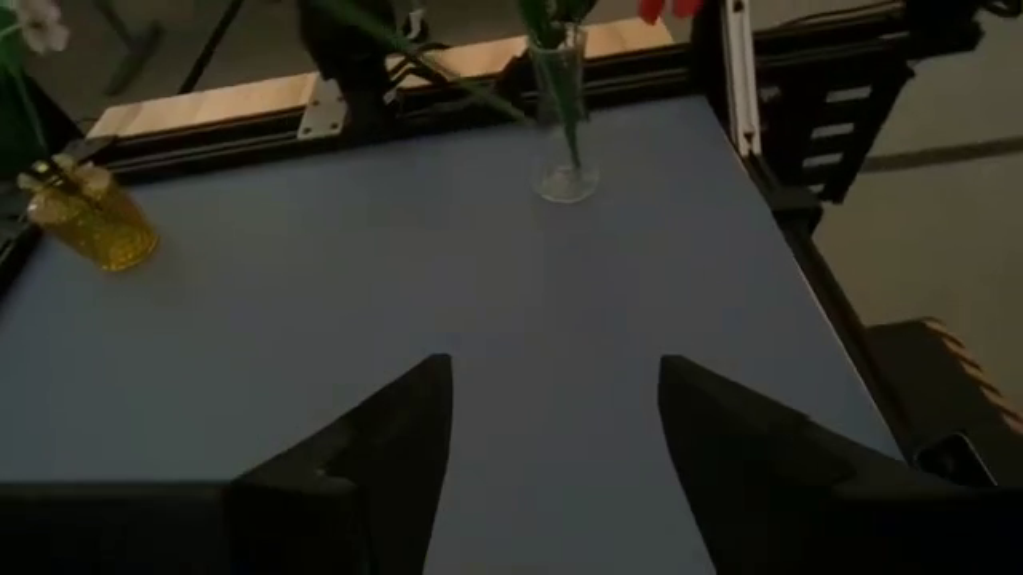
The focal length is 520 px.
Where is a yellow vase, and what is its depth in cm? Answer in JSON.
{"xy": [83, 208], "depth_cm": 45.3}
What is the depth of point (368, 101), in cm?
54.0
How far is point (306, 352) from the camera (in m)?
0.411
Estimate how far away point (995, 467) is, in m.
0.256
